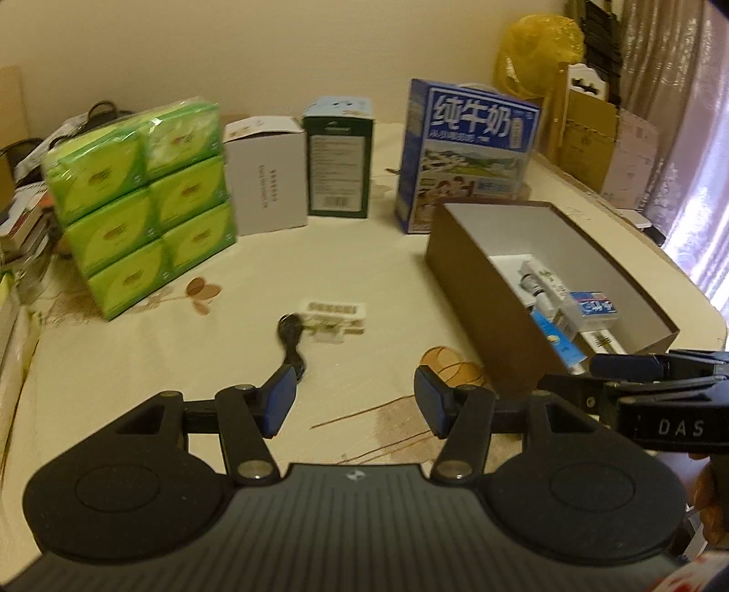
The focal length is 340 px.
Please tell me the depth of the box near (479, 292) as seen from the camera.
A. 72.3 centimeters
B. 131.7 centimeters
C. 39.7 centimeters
C
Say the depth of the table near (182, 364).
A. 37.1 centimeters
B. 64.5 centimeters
A
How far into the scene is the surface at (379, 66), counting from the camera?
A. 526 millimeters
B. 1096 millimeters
B
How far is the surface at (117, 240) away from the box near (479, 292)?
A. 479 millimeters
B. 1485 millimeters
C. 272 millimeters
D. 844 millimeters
A
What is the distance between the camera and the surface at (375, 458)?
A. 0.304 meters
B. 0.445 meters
A
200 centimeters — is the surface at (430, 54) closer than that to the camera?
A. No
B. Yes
B
